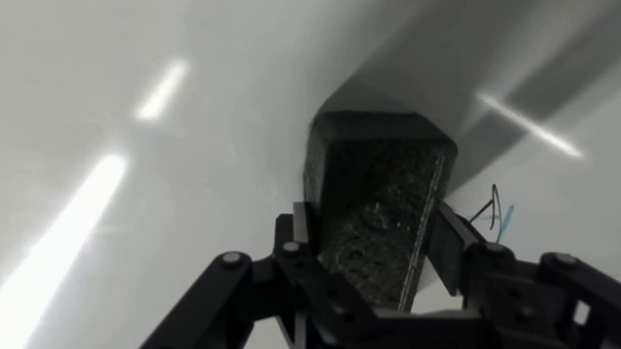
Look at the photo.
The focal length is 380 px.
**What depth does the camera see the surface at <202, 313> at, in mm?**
97 mm

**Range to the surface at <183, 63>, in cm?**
16.0 cm

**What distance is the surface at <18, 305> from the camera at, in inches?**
7.9 in

